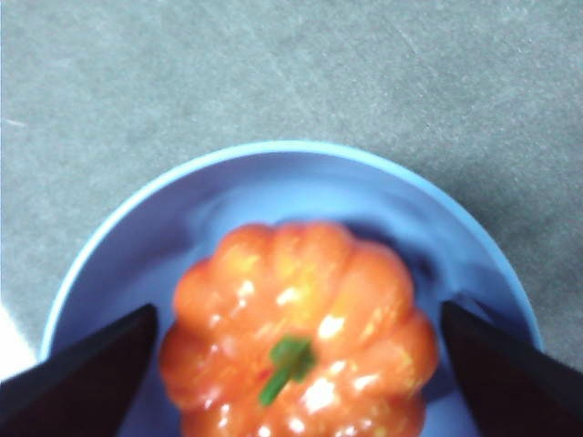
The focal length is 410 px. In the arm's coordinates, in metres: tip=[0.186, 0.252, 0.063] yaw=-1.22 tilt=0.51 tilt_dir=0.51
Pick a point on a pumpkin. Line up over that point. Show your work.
Pumpkin: pixel (297, 333)
Going straight down, the gripper lands at: (302, 315)
Gap right in the image ≈ 0.000 m
Gap up in the image ≈ -0.003 m
Image right, in the arm's axes = (cos(yaw), sin(yaw)) = (cos(-1.22), sin(-1.22)) = (0.344, -0.939)
Image up, in the arm's axes = (-sin(yaw), cos(yaw)) = (0.939, 0.344)
Move = gap right * image right + gap up * image up = 0.000 * (0.344, -0.939) + (-0.003) * (0.939, 0.344) = (-0.003, -0.001) m
New position = tip + move = (0.186, 0.252) + (-0.003, -0.001) = (0.183, 0.251) m
Distance to move = sqrt((-0.003)^2 + (-0.001)^2) = 0.003 m
Lined up already (within 0.02 m)? 0.003 < 0.02, so yes
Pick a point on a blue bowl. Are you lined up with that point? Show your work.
Blue bowl: pixel (117, 246)
Going straight down, the gripper lands at: (302, 315)
Gap right in the image ≈ -0.053 m
Gap up in the image ≈ 0.019 m
Image right, in the arm's axes = (cos(yaw), sin(yaw)) = (cos(-1.22), sin(-1.22)) = (0.344, -0.939)
Image up, in the arm's axes = (-sin(yaw), cos(yaw)) = (0.939, 0.344)
Move = gap right * image right + gap up * image up = -0.053 * (0.344, -0.939) + 0.019 * (0.939, 0.344) = (0.000, 0.056) m
New position = tip + move = (0.186, 0.252) + (0.000, 0.056) = (0.186, 0.308) m
Distance to move = sqrt(0.000^2 + 0.056^2) = 0.056 m
Lined up (within 0.02 m)? 0.056 >= 0.02, so no
